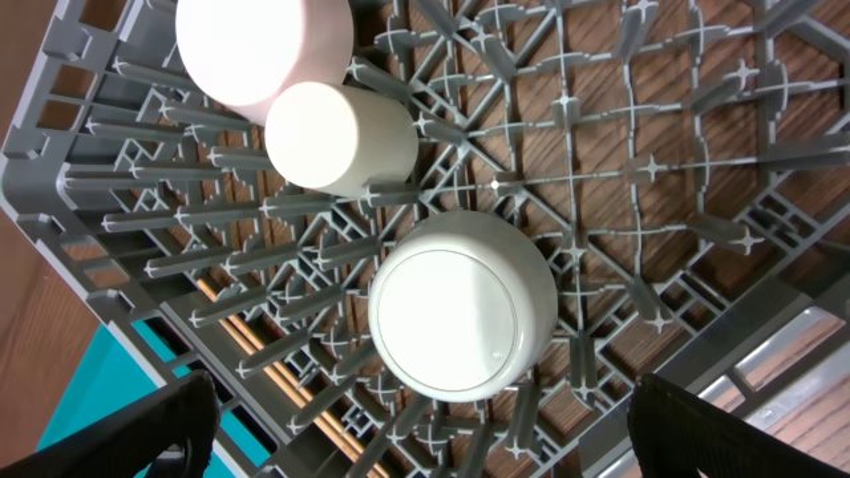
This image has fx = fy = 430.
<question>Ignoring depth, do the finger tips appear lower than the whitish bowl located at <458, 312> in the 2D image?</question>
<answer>Yes.</answer>
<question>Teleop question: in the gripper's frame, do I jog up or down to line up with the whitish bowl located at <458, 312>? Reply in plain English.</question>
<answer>In gripper coordinates, the vertical direction toward the whitish bowl located at <458, 312> is down.</answer>
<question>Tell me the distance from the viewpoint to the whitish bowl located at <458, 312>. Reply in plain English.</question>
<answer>Roughly 0.236 m from the viewpoint.</answer>
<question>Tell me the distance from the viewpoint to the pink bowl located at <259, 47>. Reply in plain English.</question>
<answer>Roughly 0.258 m from the viewpoint.</answer>
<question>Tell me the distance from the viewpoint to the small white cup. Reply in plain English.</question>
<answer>Roughly 0.227 m from the viewpoint.</answer>
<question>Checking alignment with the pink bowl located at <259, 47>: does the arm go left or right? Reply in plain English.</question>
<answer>It's left for the pink bowl located at <259, 47>.</answer>
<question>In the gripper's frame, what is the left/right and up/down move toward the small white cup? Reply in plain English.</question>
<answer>I'd say 0.044 m to the left and 0.027 m up.</answer>
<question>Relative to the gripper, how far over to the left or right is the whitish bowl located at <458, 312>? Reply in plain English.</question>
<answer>Around 0.020 m to the right.</answer>
